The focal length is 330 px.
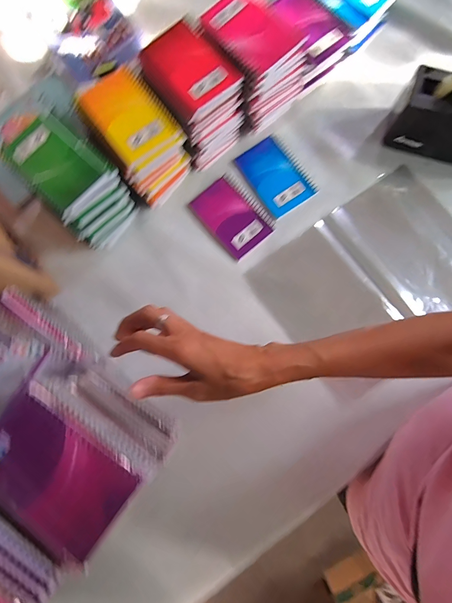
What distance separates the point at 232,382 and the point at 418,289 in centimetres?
39.3

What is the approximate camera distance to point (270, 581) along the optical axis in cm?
113.6

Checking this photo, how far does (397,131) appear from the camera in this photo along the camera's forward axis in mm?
525

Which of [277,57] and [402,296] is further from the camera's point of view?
[402,296]

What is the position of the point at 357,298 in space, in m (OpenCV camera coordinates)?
(0.211, -0.005, 0.524)

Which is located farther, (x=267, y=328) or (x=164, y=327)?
(x=267, y=328)

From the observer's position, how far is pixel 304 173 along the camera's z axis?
0.547m

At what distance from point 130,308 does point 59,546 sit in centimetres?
31.6

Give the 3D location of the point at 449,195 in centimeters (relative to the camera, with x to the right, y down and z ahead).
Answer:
(36.7, -17.5, 53.7)

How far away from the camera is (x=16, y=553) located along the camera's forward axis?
0.808ft

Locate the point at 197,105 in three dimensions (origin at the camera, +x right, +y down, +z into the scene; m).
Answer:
(-0.039, -0.270, 0.450)

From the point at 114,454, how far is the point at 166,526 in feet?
0.883

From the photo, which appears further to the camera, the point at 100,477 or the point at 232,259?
the point at 232,259

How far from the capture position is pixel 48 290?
493 mm

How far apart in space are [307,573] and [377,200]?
4.331 feet

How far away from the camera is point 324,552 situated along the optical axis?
1.203 m

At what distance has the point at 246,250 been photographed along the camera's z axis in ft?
1.740

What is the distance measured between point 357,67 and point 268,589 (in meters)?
1.533

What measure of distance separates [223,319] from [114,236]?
0.228 meters

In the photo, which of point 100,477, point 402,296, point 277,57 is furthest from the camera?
point 402,296

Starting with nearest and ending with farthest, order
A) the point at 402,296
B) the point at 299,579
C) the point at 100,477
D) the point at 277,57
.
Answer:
the point at 100,477 → the point at 277,57 → the point at 402,296 → the point at 299,579

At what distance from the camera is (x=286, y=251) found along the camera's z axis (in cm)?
53.0

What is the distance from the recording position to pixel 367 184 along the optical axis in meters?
0.551
